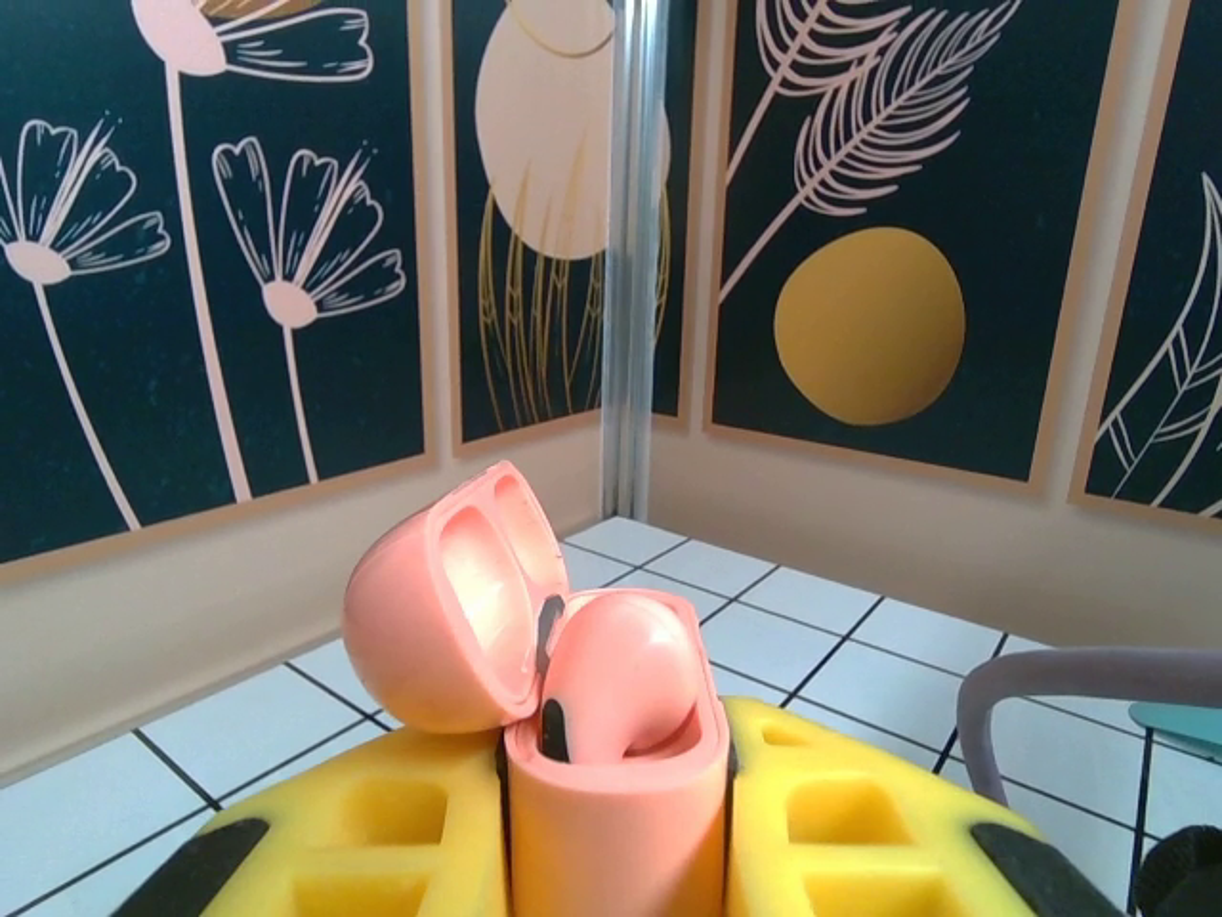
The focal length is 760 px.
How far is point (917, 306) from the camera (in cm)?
66.2
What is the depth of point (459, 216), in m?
0.64
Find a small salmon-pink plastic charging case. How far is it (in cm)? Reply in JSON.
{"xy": [621, 839], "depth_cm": 6.2}
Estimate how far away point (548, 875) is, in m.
0.07
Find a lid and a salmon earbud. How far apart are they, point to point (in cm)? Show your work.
Lid: pixel (447, 597), depth ≈ 6.3 cm
Salmon earbud: pixel (621, 686), depth ≈ 6.9 cm
Difference in the image plane ≈ 1.7 cm
Depth difference = 6.9 - 6.3 = 0.6 cm
Straight-line distance = √(difference in the image plane² + depth difference²) = √(1.7² + 0.6²) = 1.8 cm
